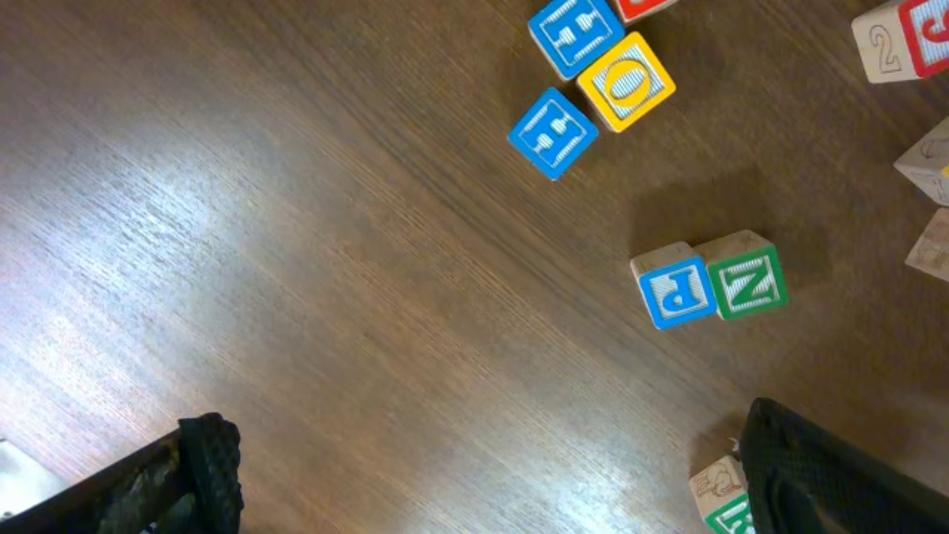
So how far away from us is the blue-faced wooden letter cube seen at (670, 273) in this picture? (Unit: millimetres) Close to 225 millimetres.
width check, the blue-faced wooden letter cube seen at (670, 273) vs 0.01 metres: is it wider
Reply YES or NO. YES
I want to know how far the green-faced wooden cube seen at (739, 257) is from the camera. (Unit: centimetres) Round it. Estimated at 22 centimetres.
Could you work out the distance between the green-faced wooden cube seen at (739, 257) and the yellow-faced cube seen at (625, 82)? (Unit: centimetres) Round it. Just about 9 centimetres.
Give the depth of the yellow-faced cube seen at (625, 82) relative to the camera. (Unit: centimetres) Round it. It's roughly 20 centimetres from the lens.
